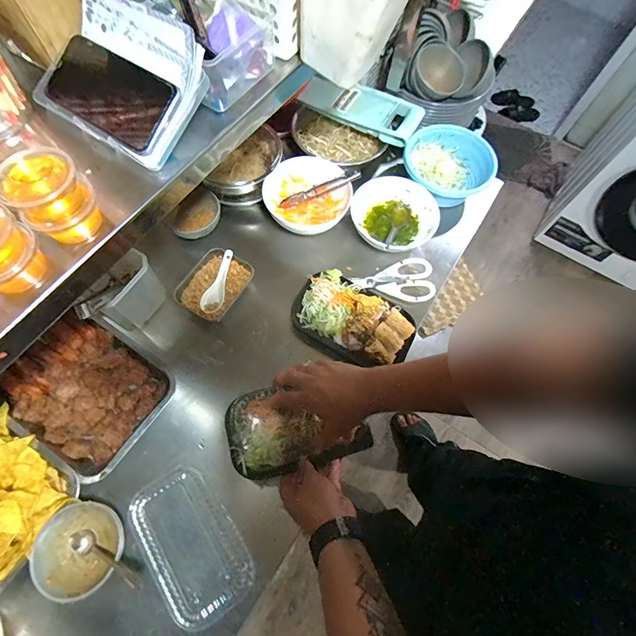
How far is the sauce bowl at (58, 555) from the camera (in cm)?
52.7
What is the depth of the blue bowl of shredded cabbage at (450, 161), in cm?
83.2
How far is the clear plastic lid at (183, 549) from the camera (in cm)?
56.3
